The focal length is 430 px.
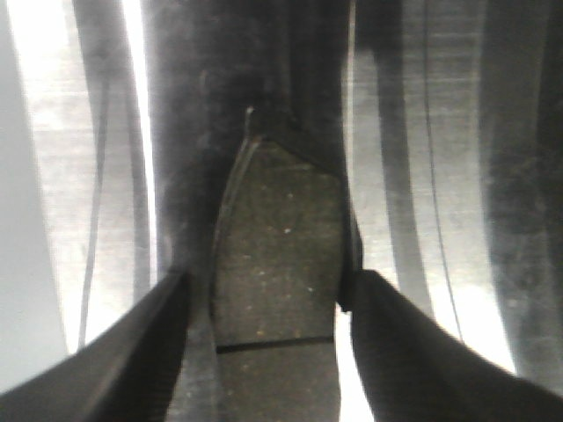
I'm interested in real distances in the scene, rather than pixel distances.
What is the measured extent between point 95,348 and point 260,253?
4.3cm

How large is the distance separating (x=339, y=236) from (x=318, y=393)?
4.1 cm

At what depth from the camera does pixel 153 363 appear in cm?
8.5

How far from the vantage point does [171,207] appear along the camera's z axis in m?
0.120

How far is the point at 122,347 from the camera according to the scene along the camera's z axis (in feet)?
0.249

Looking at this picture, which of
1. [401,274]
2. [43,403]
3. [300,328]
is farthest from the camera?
[401,274]

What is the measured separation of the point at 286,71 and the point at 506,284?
9.2 centimetres

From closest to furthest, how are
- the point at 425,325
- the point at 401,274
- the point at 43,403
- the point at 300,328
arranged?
the point at 43,403
the point at 425,325
the point at 300,328
the point at 401,274

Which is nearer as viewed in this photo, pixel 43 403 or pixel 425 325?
pixel 43 403

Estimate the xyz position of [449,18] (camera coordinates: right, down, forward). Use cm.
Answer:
(4.6, -4.5, 11.5)

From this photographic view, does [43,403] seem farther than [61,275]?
No

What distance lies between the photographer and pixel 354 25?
113 mm

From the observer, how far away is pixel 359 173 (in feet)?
0.398

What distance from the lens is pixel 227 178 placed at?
11.9 cm

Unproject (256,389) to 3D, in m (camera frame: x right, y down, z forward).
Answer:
(-0.004, 0.051, 0.112)

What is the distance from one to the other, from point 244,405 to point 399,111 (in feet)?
0.290

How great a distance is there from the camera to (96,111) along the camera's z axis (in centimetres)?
11.7

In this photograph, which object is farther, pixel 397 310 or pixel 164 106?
pixel 164 106

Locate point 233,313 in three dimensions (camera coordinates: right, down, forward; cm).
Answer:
(-1.0, 3.0, 10.8)

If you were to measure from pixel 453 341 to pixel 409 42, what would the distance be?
76mm

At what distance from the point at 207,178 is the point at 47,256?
6.1 cm

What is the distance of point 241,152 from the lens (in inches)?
4.05

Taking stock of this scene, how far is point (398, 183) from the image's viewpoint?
0.411 ft
